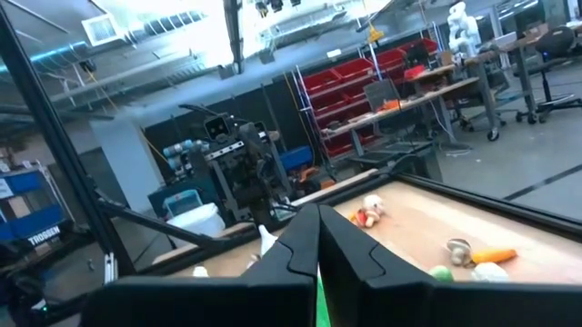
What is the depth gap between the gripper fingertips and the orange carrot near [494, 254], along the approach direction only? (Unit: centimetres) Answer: 21.1 centimeters.
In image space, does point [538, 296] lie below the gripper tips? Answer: Yes.
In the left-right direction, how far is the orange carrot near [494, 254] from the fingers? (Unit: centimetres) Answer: Right by 24.3 centimeters.
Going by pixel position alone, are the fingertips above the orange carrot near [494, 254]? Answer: Yes.
